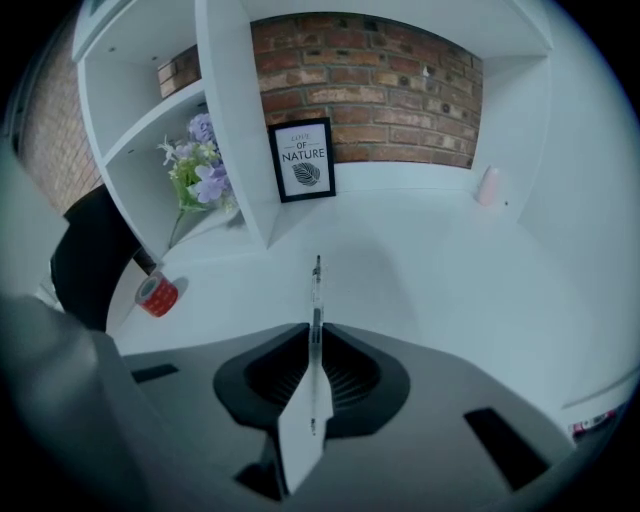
How far are pixel (252, 142) and the white desk at (430, 290) from each other?
A: 166 millimeters
B: 351 millimeters
B: 351 millimeters
how far away is the white desk at (430, 290) from the camera in this shot
A: 164 millimeters
B: 76 millimeters
C: 35 millimeters
A: 164 millimeters
the camera and pixel (238, 329) less than 75 millimeters apart?
A: No
B: Yes
A: No
Need the farther of pixel (252, 142) and pixel (380, 165) from the camera.
A: pixel (380, 165)
B: pixel (252, 142)
A: pixel (380, 165)
From the viewpoint of this shot, is pixel (260, 240) under 400 millimeters away?
A: Yes
B: No
A: Yes
What's the distance to pixel (255, 279) from the camera position?
A: 925 millimeters
B: 337 millimeters
C: 559 millimeters
D: 204 millimeters
D: 204 millimeters
What is the distance between pixel (260, 240) and pixel (380, 165), measured point to point?
A: 235 millimeters
B: 373 millimeters
C: 593 millimeters
B: 373 millimeters
